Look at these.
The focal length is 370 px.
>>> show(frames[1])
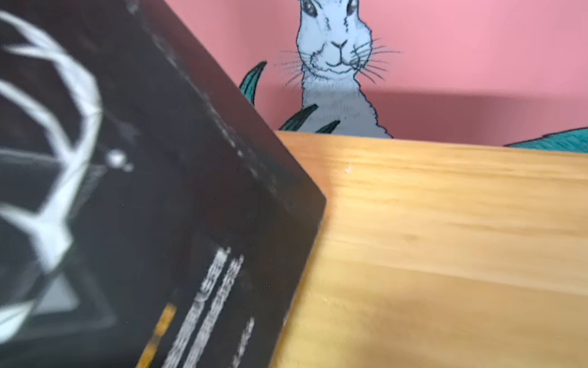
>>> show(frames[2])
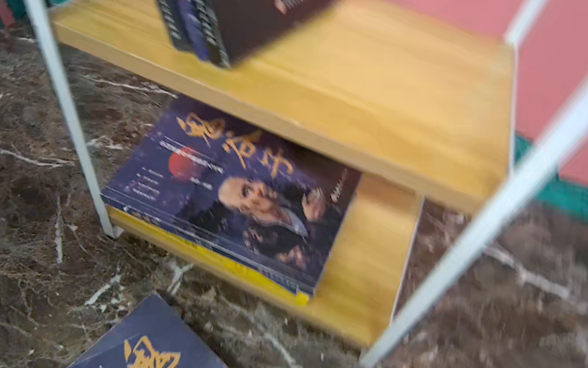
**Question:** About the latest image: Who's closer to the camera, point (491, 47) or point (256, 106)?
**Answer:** Point (256, 106)

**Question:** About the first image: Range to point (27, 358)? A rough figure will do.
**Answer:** 7 cm

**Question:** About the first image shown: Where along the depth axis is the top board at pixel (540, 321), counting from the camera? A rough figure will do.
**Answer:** 12 cm

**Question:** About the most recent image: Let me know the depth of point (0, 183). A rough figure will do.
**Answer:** 43 cm

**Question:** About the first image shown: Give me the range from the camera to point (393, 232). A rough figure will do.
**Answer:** 15 cm

